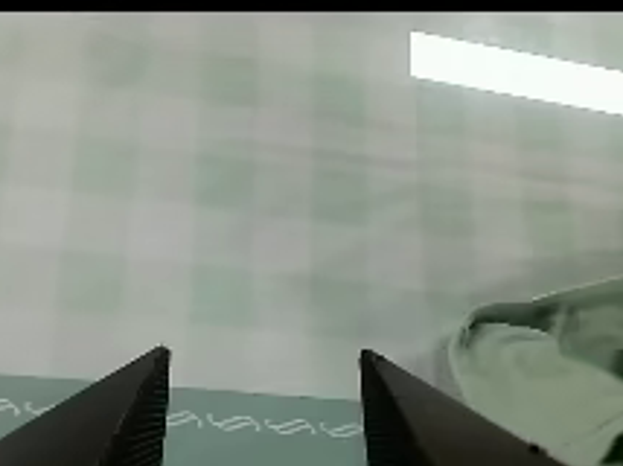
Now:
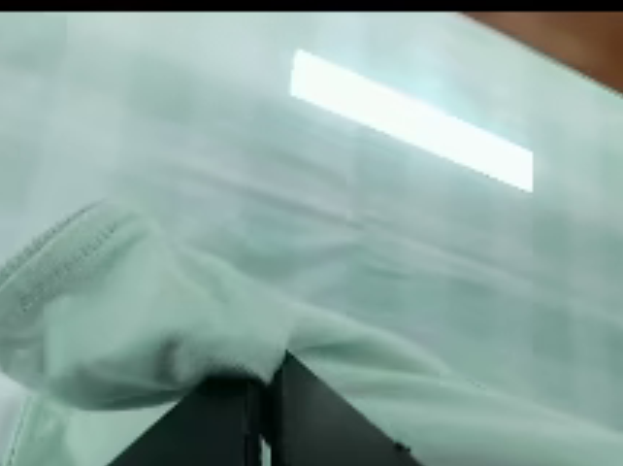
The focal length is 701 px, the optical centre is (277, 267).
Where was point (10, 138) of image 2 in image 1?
[107, 141]
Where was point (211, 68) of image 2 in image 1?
[266, 52]
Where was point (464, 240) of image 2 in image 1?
[532, 161]
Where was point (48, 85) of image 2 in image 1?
[131, 94]
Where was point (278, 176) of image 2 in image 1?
[338, 133]
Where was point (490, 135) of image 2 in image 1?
[550, 58]
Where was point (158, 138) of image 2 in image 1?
[227, 119]
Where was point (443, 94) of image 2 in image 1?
[495, 29]
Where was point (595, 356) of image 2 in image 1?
out of view
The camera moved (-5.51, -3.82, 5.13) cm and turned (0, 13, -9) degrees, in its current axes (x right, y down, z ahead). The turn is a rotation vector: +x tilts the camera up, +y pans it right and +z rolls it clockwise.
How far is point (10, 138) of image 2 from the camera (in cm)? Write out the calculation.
Same point in image 1: (107, 141)
Lens distortion: small
With the camera's turn undone = (107, 141) rotated by (0, -13, 9) degrees = (-49, 90)
Disparity in x = -49 − 10 = -59 px
Pixels from centre = -49 − 277 = -326 px
Depth = (focal length × move right − pixels from centre × move ahead) ÷ disparity = (701 × (-5.51) − (-326) × 5.13) ÷ (-59) = (-3862.51 − (-1672.38)) ÷ (-59) = -2190.13 ÷ (-59) = 37.1 cm
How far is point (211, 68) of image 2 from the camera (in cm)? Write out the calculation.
Same point in image 1: (266, 52)
Lens distortion: small
With the camera's turn undone = (266, 52) rotated by (0, -13, 9) degrees = (139, 35)
Disparity in x = 139 − 211 = -72 px
Pixels from centre = 139 − 277 = -138 px
Depth = (focal length × move right − pixels from centre × move ahead) ÷ disparity = (701 × (-5.51) − (-138) × 5.13) ÷ (-72) = (-3862.51 − (-707.94)) ÷ (-72) = -3154.57 ÷ (-72) = 43.8 cm
